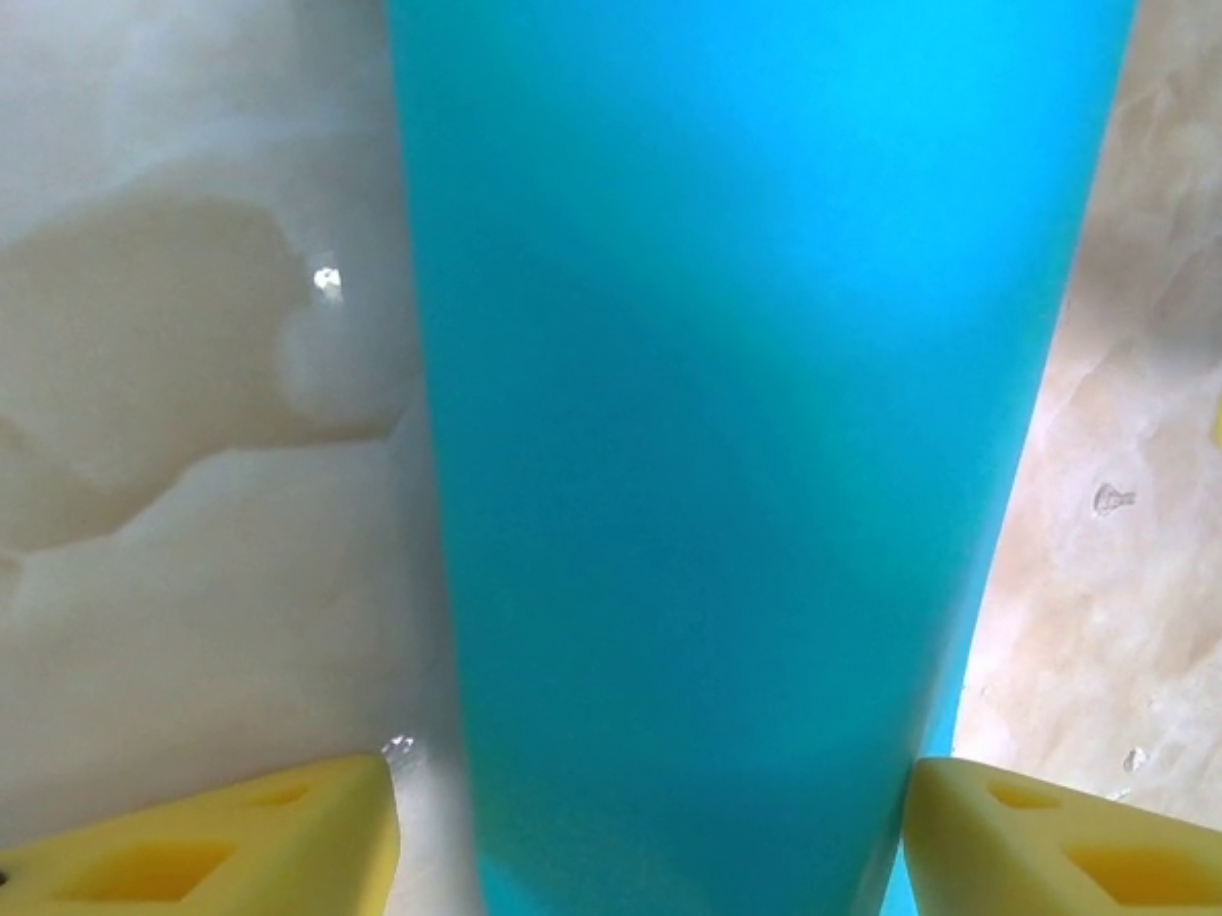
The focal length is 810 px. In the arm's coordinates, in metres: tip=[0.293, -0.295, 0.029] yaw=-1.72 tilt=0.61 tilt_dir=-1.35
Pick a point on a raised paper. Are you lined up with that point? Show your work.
Raised paper: pixel (740, 448)
Spot straight below the gripper: (644, 786)
Error right in the picture ≈ 0.005 m
Error up in the picture ≈ 0.041 m
Picture right, in the arm's axes = (cos(yaw), sin(yaw)) = (cos(-1.72), sin(-1.72)) = (-0.149, -0.989)
Picture up, in the arm's axes = (-sin(yaw), cos(yaw)) = (0.989, -0.149)
Move = error right × picture right + error up × picture up = 0.005 × (-0.149, -0.989) + 0.041 × (0.989, -0.149) = (0.040, -0.011) m
Goal = tip + move = (0.293, -0.295) + (0.040, -0.011) = (0.333, -0.306) m
Length of the move = √(0.040² + (-0.011)²) = 0.041 m
Lined up (within 0.02 m)? 0.041 ≥ 0.02, so no
